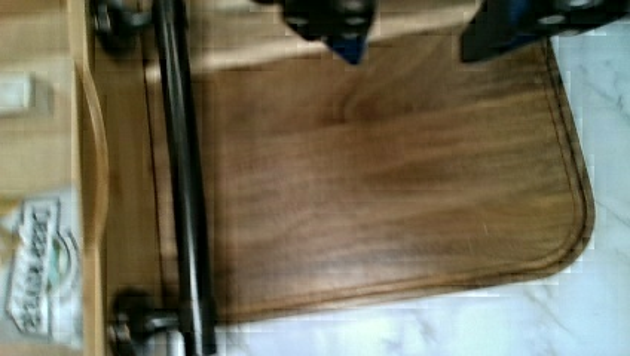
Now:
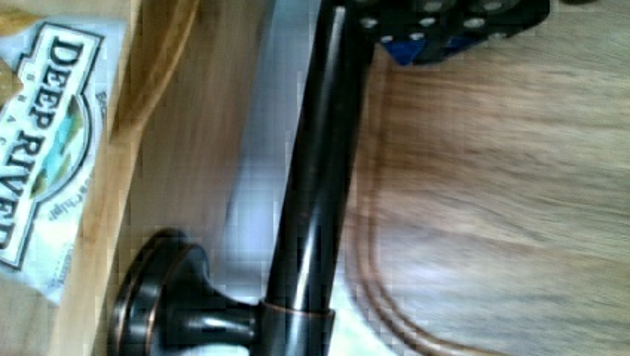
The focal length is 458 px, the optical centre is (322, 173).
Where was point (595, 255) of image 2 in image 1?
[248, 243]
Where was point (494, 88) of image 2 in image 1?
hidden
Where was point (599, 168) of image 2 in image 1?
[240, 196]
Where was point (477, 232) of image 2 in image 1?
hidden
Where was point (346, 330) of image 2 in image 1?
hidden
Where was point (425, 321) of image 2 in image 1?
hidden
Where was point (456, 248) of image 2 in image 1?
hidden
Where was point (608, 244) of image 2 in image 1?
[254, 234]
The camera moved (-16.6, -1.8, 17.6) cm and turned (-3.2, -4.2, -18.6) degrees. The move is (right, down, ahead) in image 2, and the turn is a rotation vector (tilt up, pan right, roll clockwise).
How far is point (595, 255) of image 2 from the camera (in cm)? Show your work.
Match in image 1: (248, 243)
Lens distortion: small
Corrected for the turn = (248, 243) rotated by (3.2, 4.2, 18.6) degrees = (268, 195)
Parallax in x = 268 − 595 = -327 px
Pixels from centre = 268 − 322 = -54 px
Depth = (focal length × move right − pixels from centre × move ahead) ÷ parallax = (458 × (-16.6) − (-54) × 17.6) ÷ (-327) = (-7602.8 − (-950.4)) ÷ (-327) = -6652.4 ÷ (-327) = 20.3 cm
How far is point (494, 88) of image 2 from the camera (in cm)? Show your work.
Match in image 1: hidden, so can't triangulate
Depth by eye ≈ 22.0 cm
